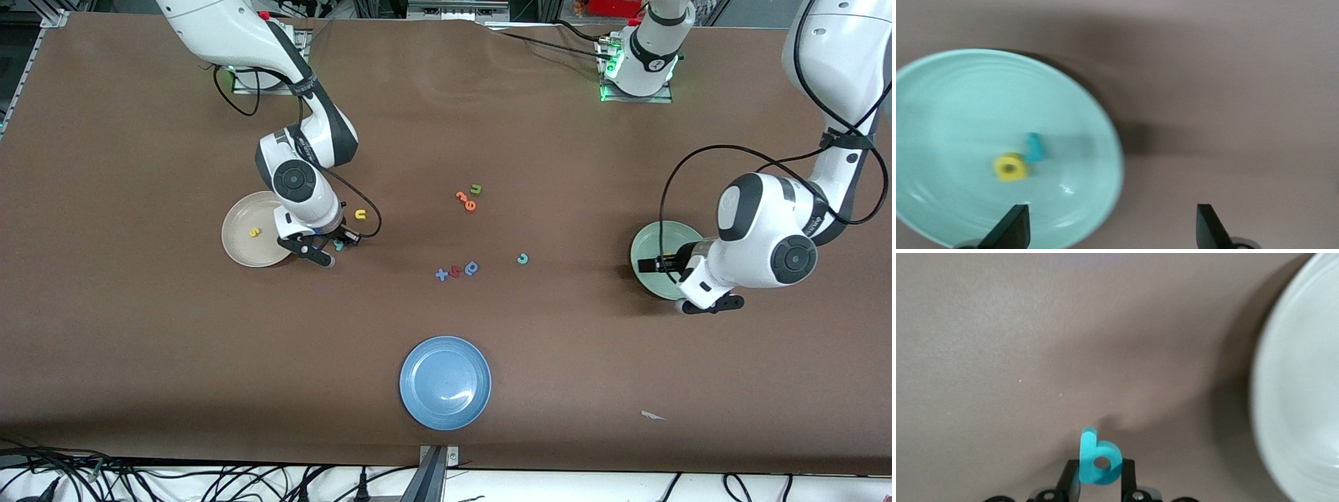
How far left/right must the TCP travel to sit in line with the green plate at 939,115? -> 146 mm to the left
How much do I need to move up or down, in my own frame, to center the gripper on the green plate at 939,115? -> 46 mm up
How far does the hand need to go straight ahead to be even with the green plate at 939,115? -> 67 mm
